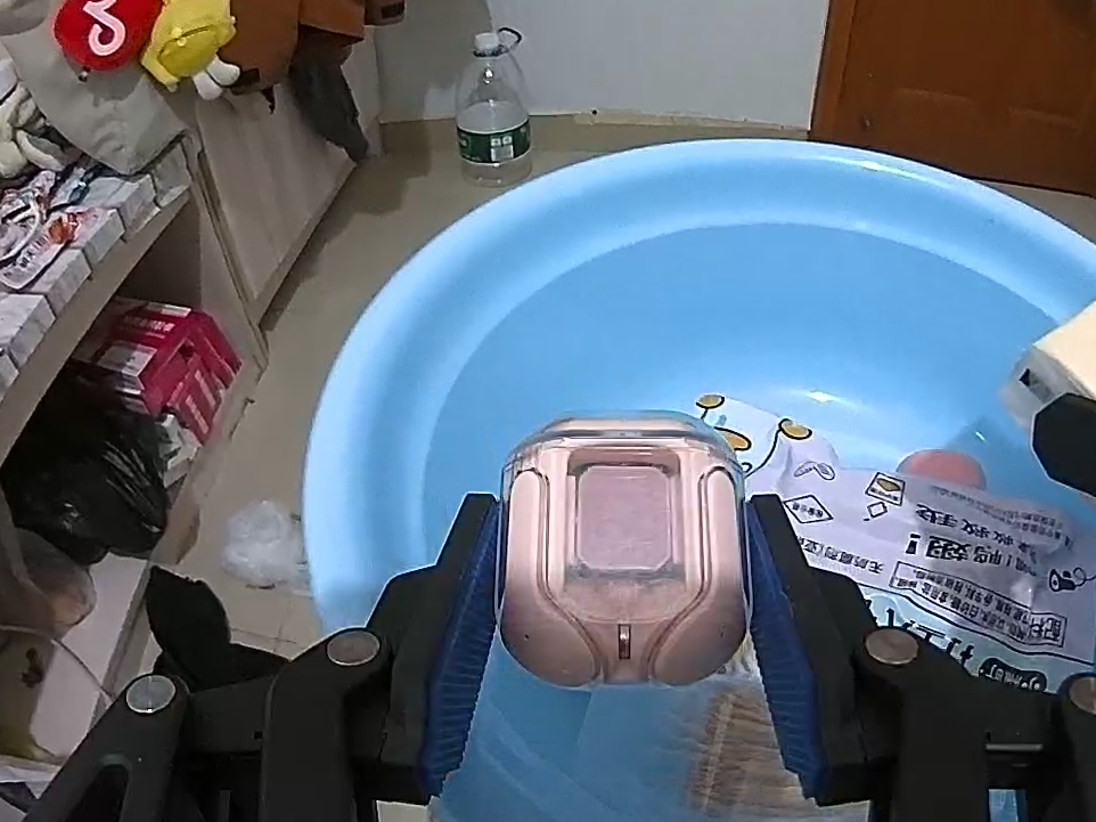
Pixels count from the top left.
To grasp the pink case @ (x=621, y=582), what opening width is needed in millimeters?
36
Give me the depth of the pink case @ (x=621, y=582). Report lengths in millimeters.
97
